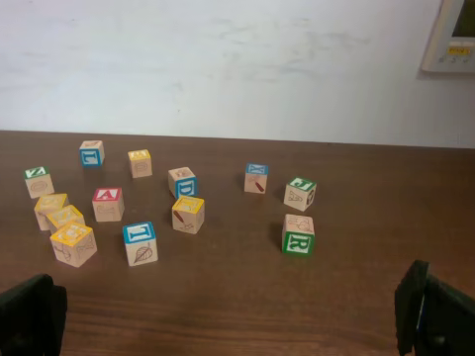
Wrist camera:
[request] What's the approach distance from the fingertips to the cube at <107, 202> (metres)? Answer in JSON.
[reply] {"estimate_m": 0.263}
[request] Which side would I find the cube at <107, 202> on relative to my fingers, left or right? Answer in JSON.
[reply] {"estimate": "left"}
